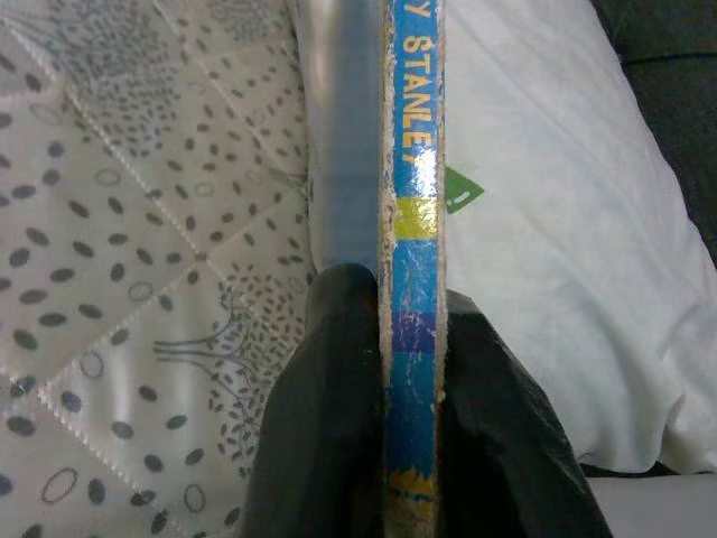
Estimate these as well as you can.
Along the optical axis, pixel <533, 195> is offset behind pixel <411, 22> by 14 cm.
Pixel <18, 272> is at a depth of 16 cm.
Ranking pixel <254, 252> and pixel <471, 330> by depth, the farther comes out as pixel <254, 252>.
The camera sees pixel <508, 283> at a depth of 20 cm.
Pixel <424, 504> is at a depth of 6 cm.
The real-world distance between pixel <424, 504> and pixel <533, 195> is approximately 18 cm.
